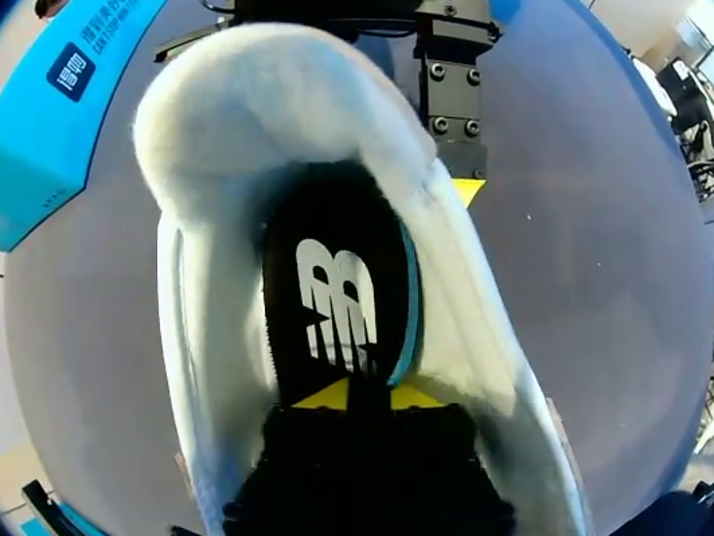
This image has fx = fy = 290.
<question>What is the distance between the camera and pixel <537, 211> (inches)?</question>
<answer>Approximately 5.5 in</answer>
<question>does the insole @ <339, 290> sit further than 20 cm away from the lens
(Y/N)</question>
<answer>N</answer>
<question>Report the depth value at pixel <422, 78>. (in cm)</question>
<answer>Approximately 8.4 cm</answer>
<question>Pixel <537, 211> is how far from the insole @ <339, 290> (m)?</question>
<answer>Approximately 0.124 m</answer>
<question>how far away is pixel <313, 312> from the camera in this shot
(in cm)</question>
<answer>Approximately 10.8 cm</answer>
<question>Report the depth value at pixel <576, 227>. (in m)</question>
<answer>Approximately 0.138 m</answer>
